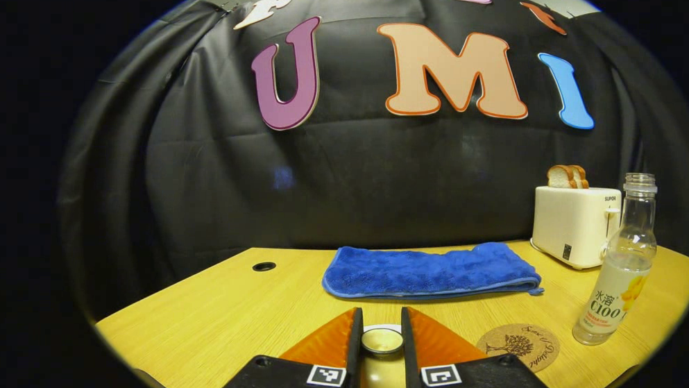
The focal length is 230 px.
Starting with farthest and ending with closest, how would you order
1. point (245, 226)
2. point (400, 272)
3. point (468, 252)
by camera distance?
point (245, 226) > point (468, 252) > point (400, 272)

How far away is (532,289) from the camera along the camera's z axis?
19.8 centimetres

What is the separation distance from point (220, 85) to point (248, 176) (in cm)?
36.9

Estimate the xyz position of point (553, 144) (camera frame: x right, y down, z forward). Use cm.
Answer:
(50.4, -16.0, 35.6)

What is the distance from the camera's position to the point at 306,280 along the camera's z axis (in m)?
0.367

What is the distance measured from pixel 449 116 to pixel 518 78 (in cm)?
25.4

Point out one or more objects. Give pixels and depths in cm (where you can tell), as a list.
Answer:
- white toaster (574,224)
- round cork coaster (517,347): 10.9 cm
- folded blue towel (429,271): 27.7 cm
- uncapped water bottle (616,283)

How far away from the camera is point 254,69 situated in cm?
51.7

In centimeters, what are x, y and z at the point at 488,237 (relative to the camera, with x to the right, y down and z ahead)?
(34.3, 11.6, 44.3)

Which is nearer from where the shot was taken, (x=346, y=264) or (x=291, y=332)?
(x=291, y=332)

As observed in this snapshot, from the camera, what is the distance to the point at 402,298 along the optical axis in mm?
255

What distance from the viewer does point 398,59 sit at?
0.407 metres

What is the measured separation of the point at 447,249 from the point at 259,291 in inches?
15.98

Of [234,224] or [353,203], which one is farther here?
[234,224]

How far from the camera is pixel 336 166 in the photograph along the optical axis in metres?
0.500

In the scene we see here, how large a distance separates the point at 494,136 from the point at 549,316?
0.426 meters

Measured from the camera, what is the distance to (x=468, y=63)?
1.230 feet

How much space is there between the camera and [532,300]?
179mm
